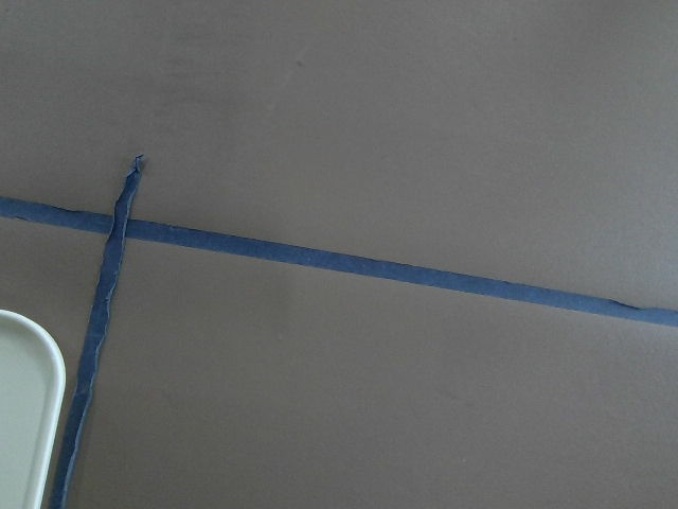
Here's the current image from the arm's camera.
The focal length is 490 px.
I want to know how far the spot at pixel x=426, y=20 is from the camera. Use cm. About 30.1 cm.
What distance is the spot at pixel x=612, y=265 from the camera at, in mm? I'd estimate 303 mm.
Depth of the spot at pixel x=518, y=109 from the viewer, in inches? Close to 12.0 in.
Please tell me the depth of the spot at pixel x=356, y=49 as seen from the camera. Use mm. Estimated at 291 mm.
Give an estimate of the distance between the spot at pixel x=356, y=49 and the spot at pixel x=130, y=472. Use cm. approx 26.0 cm
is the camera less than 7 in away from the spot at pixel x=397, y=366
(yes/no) No.
